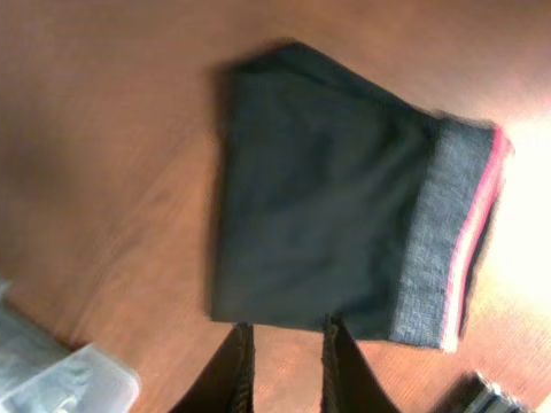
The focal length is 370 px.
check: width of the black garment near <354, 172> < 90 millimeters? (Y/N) N
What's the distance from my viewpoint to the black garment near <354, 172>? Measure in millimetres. 311
